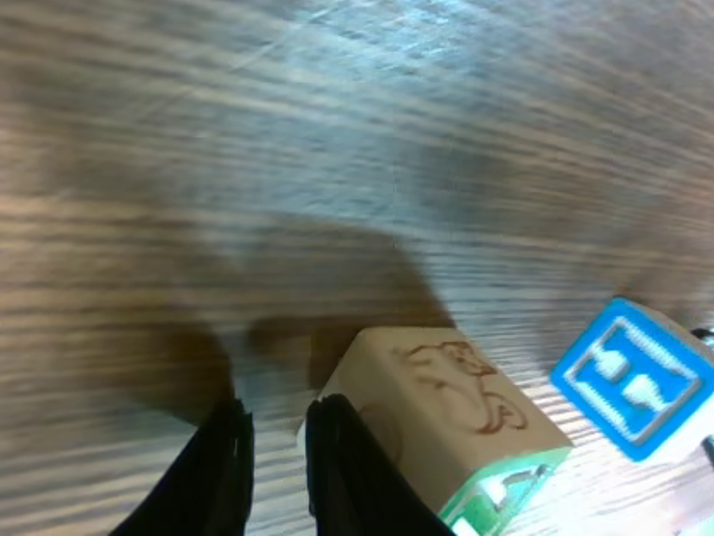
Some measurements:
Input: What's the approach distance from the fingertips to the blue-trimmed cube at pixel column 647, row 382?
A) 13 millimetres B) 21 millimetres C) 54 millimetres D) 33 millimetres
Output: D
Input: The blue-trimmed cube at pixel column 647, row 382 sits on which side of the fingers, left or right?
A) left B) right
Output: B
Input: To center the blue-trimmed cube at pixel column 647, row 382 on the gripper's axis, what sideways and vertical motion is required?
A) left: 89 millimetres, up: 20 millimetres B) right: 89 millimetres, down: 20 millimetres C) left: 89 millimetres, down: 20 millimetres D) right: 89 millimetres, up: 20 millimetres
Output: B
